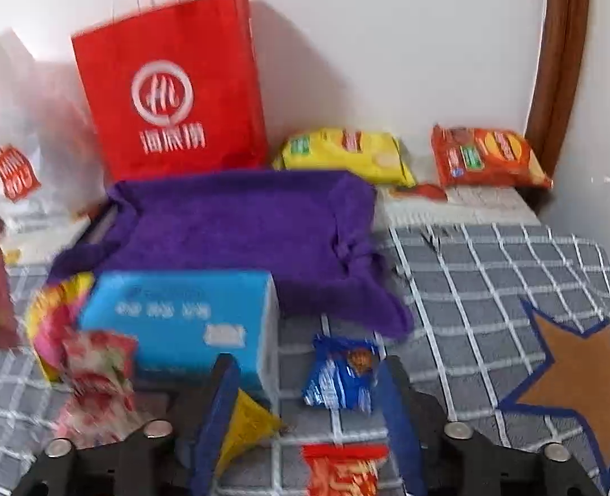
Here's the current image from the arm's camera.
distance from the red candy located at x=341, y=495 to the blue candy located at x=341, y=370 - 9.1 centimetres
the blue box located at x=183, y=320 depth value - 22.5 centimetres
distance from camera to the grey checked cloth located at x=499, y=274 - 31.8 centimetres
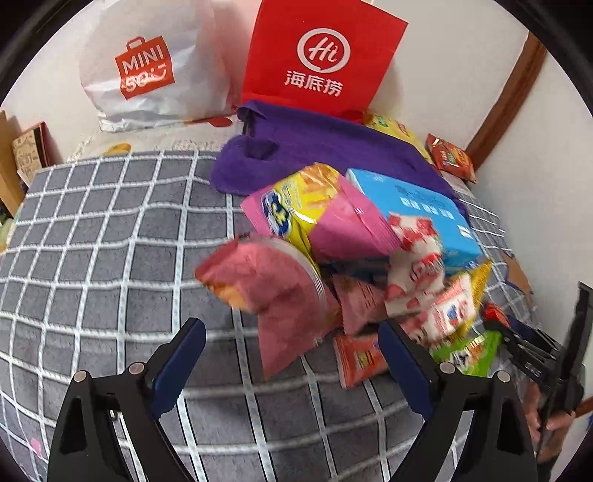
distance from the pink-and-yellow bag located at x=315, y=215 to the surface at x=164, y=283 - 11.7 centimetres
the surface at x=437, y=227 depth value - 17.7 centimetres
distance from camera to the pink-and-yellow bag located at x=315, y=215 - 14.4 centimetres
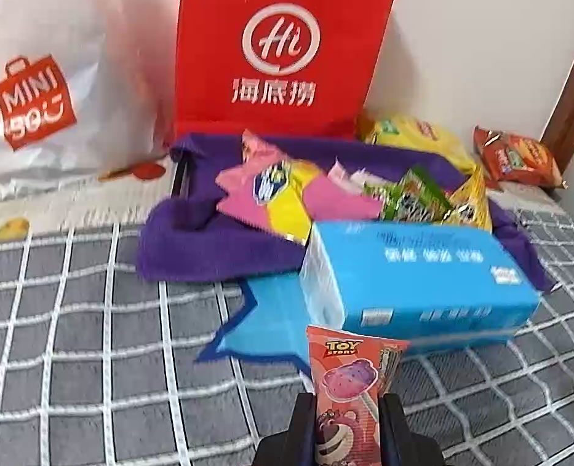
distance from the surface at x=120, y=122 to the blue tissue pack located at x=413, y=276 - 34.7 centimetres
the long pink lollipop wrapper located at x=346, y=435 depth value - 9.3 centimetres
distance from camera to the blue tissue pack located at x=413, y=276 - 22.2 centimetres
